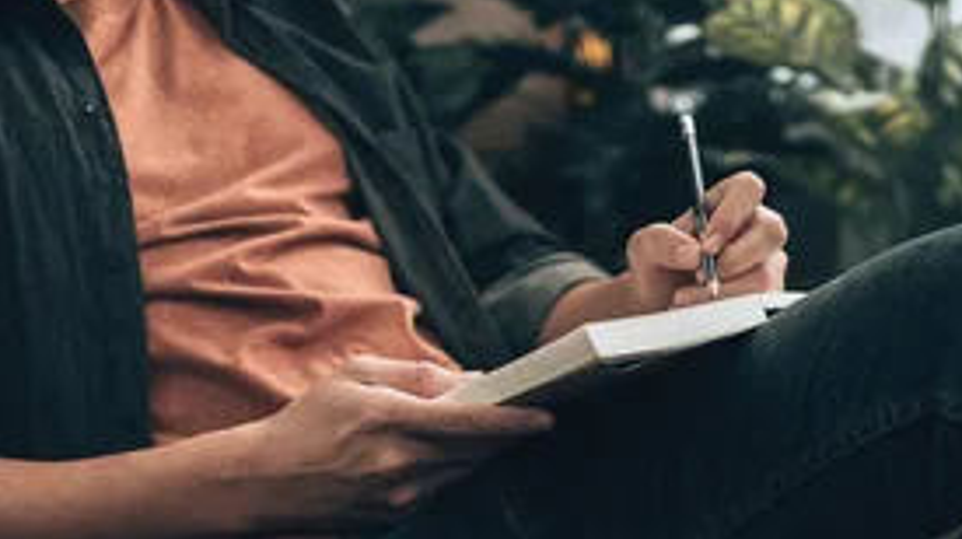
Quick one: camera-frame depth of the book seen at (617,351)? 54.6 in.
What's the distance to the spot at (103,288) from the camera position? 62.6 in.
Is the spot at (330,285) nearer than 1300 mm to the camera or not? No.
